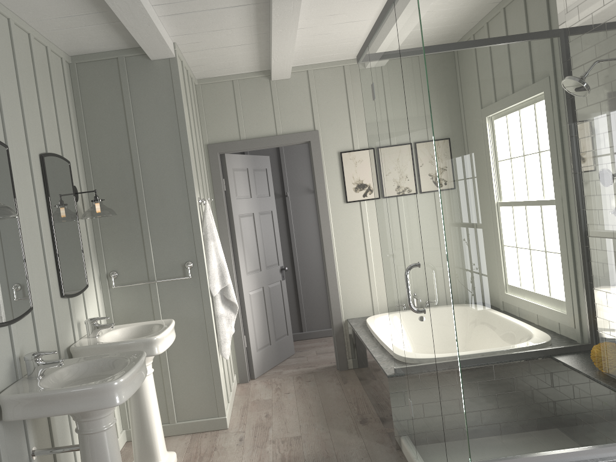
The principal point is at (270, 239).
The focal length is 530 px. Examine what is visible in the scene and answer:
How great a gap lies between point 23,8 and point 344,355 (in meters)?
3.65

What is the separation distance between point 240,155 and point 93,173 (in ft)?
5.39

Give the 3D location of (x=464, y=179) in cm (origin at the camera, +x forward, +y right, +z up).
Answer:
(194, 70, 22)

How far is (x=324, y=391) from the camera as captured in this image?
4.39 m

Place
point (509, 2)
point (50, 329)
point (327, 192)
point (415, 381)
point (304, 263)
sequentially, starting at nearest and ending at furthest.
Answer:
point (509, 2), point (415, 381), point (50, 329), point (327, 192), point (304, 263)

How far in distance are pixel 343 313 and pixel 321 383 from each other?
663 millimetres

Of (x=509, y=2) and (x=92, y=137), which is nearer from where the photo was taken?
(x=509, y=2)

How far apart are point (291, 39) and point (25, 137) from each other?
1.86m

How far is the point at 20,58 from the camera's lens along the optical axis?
2963 mm

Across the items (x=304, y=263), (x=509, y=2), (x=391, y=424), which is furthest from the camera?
(x=304, y=263)

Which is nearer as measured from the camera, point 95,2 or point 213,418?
point 95,2

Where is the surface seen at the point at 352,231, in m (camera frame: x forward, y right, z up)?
(4.83, 0.74, 0.07)

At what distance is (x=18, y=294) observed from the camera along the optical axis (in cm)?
256

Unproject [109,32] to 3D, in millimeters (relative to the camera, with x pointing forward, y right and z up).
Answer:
(3365, -1018, 1311)

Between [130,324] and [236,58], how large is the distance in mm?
2244

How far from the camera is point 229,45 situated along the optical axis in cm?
394

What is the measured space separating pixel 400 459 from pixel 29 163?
8.79 ft

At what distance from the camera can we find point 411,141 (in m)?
2.22

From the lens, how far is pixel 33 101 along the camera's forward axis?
120 inches

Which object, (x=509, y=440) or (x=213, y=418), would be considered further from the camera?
(x=213, y=418)

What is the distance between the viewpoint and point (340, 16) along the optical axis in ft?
11.9

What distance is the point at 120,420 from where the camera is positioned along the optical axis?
3.83 meters

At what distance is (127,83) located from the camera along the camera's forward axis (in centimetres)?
374
